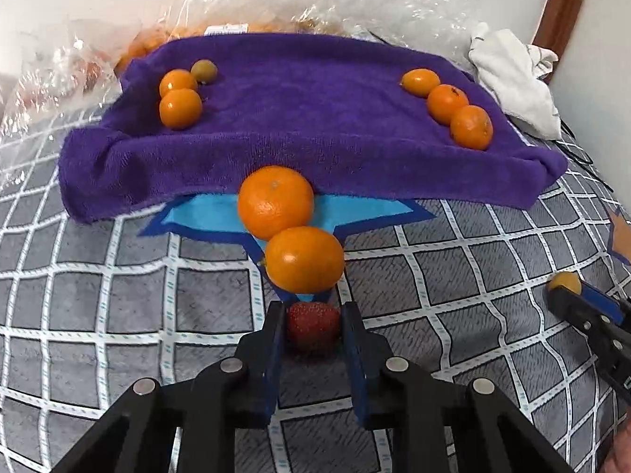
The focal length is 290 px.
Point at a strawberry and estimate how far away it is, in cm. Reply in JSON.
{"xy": [312, 324], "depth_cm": 11.0}
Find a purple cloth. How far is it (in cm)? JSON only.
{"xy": [320, 106], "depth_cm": 22.6}
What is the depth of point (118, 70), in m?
0.238
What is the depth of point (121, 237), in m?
0.142
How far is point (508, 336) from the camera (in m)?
0.132
